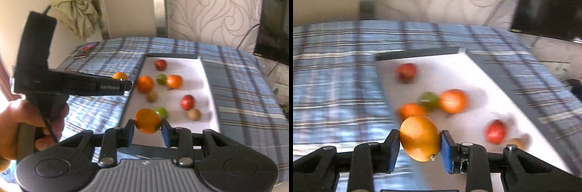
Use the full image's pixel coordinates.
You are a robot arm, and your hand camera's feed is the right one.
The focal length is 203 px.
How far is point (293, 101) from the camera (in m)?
0.272
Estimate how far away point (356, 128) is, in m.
0.252
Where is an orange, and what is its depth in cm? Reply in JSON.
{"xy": [420, 137], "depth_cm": 13.2}
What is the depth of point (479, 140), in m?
0.255
